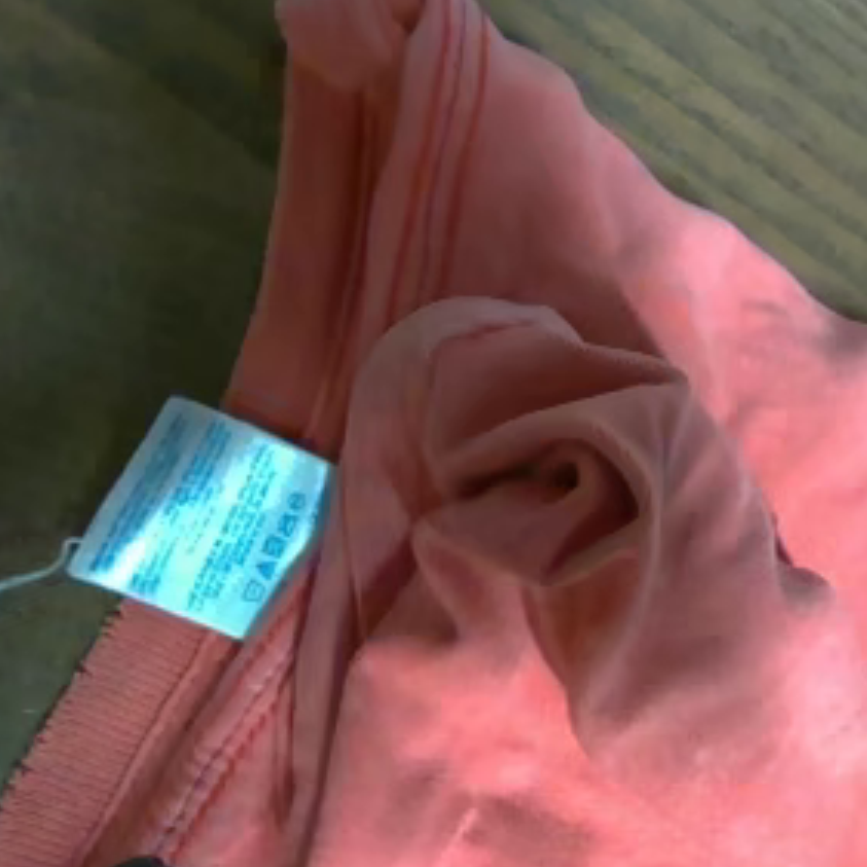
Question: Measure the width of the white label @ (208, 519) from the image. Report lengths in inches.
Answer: 1.1 inches

